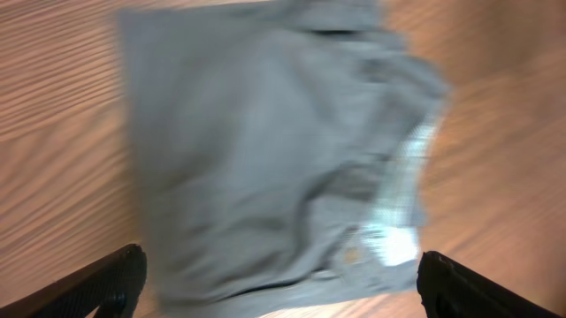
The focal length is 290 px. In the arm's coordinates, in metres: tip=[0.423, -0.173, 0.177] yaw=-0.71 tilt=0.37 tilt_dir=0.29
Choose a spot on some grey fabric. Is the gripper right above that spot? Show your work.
Grey fabric: at (284, 95)
Spot straight below the gripper: (243, 166)
Offset right in the image ≈ 0.038 m
Offset up in the image ≈ 0.067 m
Image right, in the arm's axes = (cos(yaw), sin(yaw)) = (cos(-0.71), sin(-0.71)) = (0.758, -0.652)
Image up, in the arm's axes = (-sin(yaw), cos(yaw)) = (0.652, 0.758)
Move = offset right * image right + offset up * image up = 0.038 * (0.758, -0.652) + 0.067 * (0.652, 0.758) = (0.072, 0.026) m
Goal = tip + move = (0.423, -0.173) + (0.072, 0.026) = (0.495, -0.147) m
Length of the move = sqrt(0.072^2 + 0.026^2) = 0.077 m
Lined up (within 0.02 m)? 0.077 >= 0.02, so no
